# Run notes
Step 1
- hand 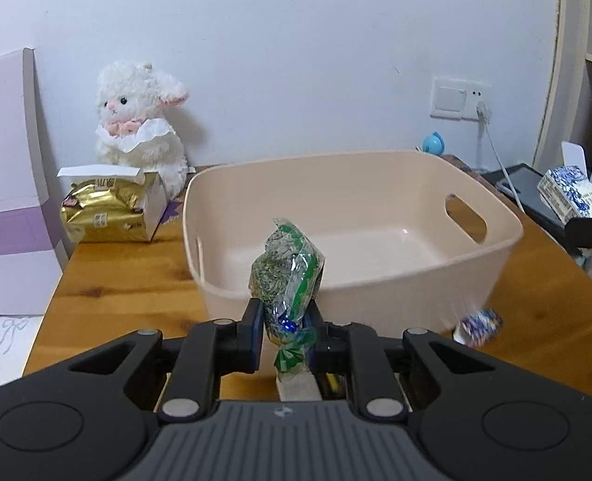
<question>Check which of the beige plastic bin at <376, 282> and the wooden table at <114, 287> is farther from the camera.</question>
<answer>the wooden table</answer>
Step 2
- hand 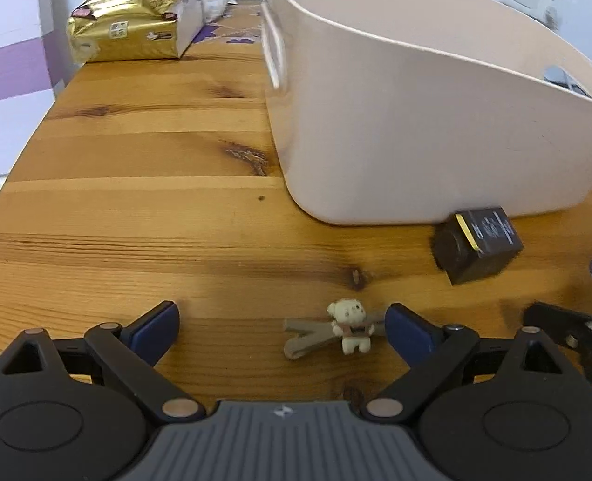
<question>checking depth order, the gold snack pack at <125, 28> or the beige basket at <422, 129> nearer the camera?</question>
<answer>the beige basket</answer>
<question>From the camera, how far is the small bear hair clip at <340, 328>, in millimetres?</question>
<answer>156 mm</answer>
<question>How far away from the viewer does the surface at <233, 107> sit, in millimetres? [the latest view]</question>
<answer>260 mm</answer>
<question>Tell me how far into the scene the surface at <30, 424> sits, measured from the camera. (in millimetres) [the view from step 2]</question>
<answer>44 mm</answer>
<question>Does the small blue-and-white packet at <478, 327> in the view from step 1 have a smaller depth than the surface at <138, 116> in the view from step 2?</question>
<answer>no</answer>
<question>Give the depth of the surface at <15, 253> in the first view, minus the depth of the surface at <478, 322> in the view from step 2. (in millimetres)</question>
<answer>344 mm</answer>
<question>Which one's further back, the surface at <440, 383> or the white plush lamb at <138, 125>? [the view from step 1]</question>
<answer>the white plush lamb at <138, 125></answer>
